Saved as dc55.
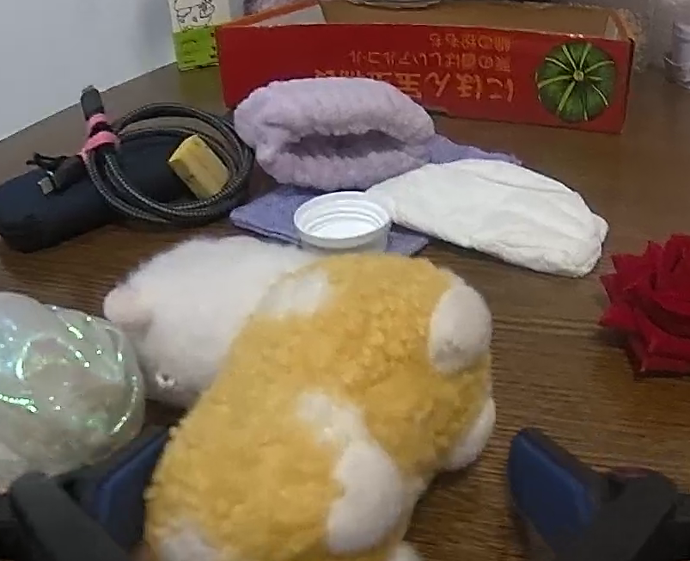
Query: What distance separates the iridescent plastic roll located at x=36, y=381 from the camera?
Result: The range from the camera to the iridescent plastic roll located at x=36, y=381 is 143 mm.
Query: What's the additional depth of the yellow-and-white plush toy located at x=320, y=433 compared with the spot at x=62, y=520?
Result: Compared with the spot at x=62, y=520, the yellow-and-white plush toy located at x=320, y=433 is farther from the lens by 42 mm.
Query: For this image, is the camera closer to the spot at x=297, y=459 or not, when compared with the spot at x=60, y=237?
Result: Yep
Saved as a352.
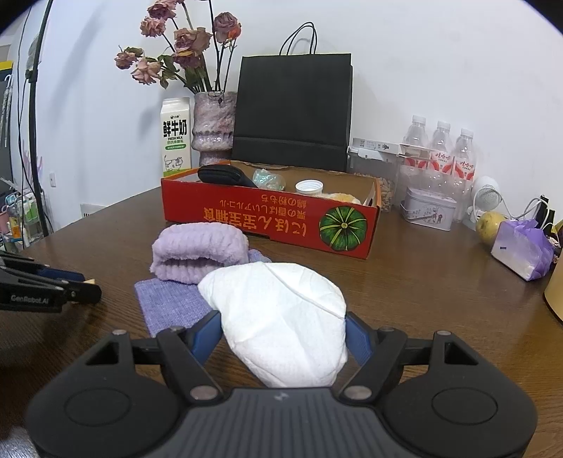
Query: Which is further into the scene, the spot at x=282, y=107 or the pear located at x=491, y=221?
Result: Between the spot at x=282, y=107 and the pear located at x=491, y=221, the greater distance from the camera belongs to the spot at x=282, y=107.
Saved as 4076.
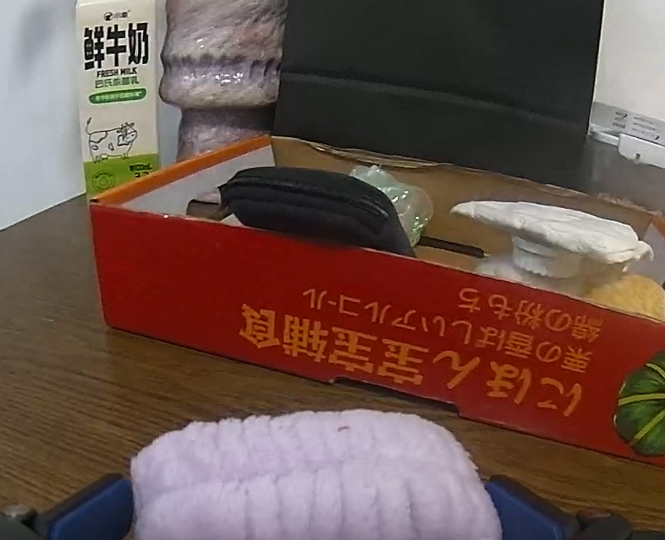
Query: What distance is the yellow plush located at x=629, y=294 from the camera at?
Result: From the viewpoint of this photo, the yellow plush located at x=629, y=294 is 240 mm away.
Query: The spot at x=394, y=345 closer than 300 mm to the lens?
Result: Yep
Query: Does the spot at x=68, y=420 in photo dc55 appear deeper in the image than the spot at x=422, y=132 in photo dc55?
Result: Nope
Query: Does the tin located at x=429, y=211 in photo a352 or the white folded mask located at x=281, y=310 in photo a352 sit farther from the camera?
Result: Between the tin located at x=429, y=211 in photo a352 and the white folded mask located at x=281, y=310 in photo a352, the more distant from the lens is the tin.
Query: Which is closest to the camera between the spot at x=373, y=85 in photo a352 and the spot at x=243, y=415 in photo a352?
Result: Comparing the spot at x=373, y=85 in photo a352 and the spot at x=243, y=415 in photo a352, the smaller distance from the camera belongs to the spot at x=243, y=415 in photo a352.
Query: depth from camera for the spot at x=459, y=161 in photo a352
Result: The spot at x=459, y=161 in photo a352 lies at roughly 462 mm from the camera.
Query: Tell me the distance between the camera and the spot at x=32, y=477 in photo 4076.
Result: Looking through the camera, the spot at x=32, y=477 in photo 4076 is about 169 mm away.
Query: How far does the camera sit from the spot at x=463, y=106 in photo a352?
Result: From the lens, the spot at x=463, y=106 in photo a352 is about 433 mm away.
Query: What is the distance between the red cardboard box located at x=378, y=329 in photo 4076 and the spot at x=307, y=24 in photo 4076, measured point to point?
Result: Straight-line distance, the red cardboard box located at x=378, y=329 in photo 4076 to the spot at x=307, y=24 in photo 4076: 304 mm.
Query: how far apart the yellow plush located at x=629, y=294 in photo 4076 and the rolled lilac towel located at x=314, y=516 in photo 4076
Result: distance from the yellow plush located at x=629, y=294 in photo 4076 to the rolled lilac towel located at x=314, y=516 in photo 4076 is roughly 208 mm
